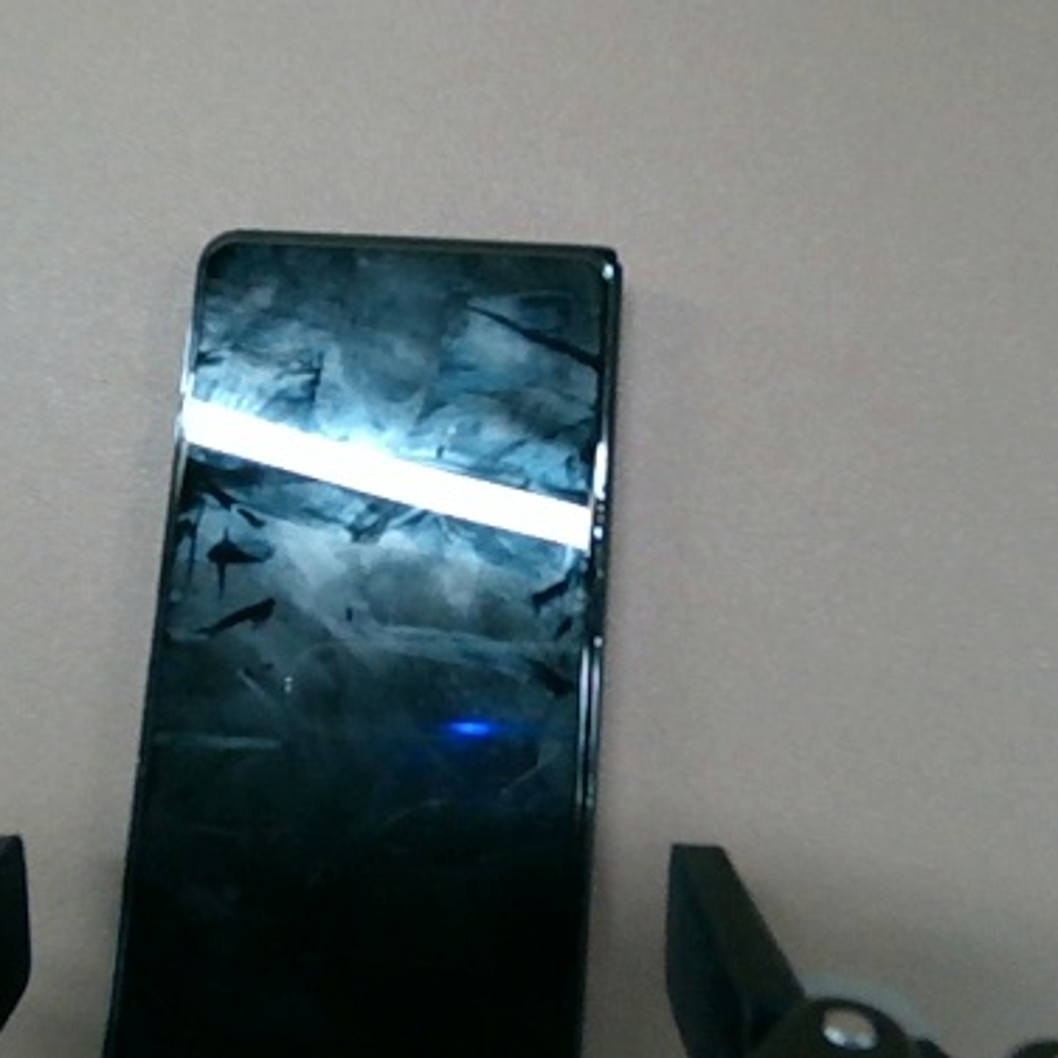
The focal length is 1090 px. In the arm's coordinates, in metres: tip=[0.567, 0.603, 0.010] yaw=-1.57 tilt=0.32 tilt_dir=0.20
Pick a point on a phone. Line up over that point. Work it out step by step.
Phone: at (350, 949)
Going straight down, the gripper lands at: (357, 870)
Offset right in the picture: about -0.001 m
Offset up in the picture: about -0.011 m
Picture right, in the arm's axes = (cos(yaw), sin(yaw)) = (cos(-1.57), sin(-1.57)) = (0.001, -1.000)
Picture up, in the arm's axes = (-sin(yaw), cos(yaw)) = (1.000, 0.001)
Move = offset right * picture right + offset up * picture up = -0.001 * (0.001, -1.000) + (-0.011) * (1.000, 0.001) = (-0.011, 0.001) m
Target = tip + move = (0.567, 0.603) + (-0.011, 0.001) = (0.556, 0.604) m
Distance to move = sqrt((-0.011)^2 + 0.001^2) = 0.011 m
Lined up to begin with (within 0.02 m)? 0.011 < 0.02, so yes
